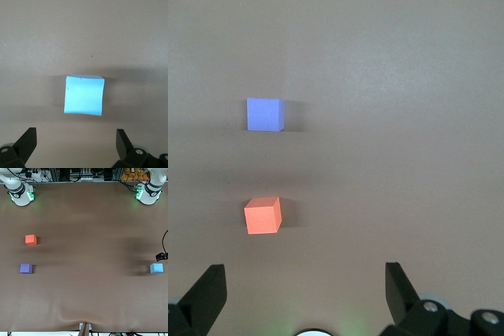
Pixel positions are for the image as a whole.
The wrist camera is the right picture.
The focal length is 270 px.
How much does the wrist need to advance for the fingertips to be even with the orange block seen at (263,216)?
39.0 cm
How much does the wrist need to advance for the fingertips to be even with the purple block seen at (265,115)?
35.9 cm
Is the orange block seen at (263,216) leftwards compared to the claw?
yes
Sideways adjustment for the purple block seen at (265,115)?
9.4 cm to the left
